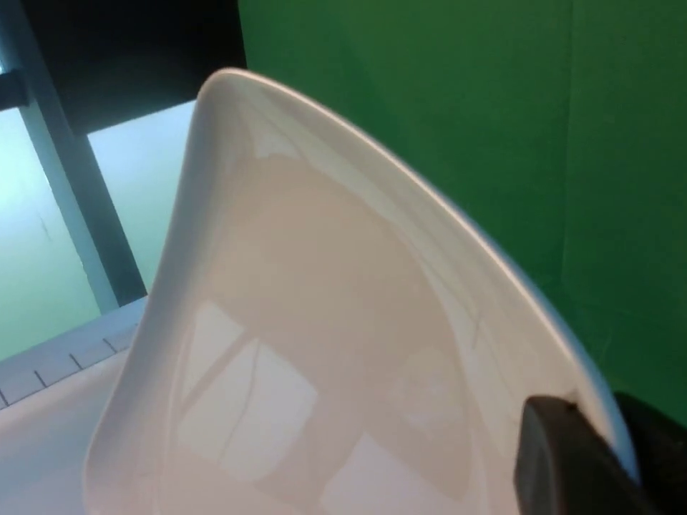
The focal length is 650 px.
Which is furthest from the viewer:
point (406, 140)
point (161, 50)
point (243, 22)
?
point (161, 50)

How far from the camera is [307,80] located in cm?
47.9

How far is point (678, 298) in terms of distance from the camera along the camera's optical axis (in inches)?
11.84

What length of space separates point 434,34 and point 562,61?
0.269 feet

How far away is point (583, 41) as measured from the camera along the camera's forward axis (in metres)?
0.29

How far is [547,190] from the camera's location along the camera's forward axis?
337mm

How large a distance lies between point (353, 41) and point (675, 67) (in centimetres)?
20.9

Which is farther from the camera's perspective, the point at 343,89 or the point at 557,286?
the point at 343,89

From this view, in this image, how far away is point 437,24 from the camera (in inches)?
13.82

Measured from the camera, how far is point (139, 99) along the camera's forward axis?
0.67 m

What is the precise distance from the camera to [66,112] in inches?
24.81

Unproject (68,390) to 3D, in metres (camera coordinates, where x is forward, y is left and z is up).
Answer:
(0.434, 0.184, -0.089)

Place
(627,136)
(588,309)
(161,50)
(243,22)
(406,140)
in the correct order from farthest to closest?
(161,50)
(243,22)
(406,140)
(588,309)
(627,136)

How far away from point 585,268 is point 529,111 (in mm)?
85

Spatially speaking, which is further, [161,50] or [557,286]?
[161,50]

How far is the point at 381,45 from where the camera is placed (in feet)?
1.29

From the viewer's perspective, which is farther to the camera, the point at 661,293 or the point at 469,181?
the point at 469,181

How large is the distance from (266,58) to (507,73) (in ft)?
0.80

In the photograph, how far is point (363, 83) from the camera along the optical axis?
0.43 metres

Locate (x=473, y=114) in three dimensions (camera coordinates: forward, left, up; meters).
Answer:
(0.357, -0.071, 0.078)

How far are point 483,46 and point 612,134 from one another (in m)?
0.08

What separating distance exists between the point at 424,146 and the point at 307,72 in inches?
4.97

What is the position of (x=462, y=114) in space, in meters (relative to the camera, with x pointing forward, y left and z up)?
(0.363, -0.066, 0.079)
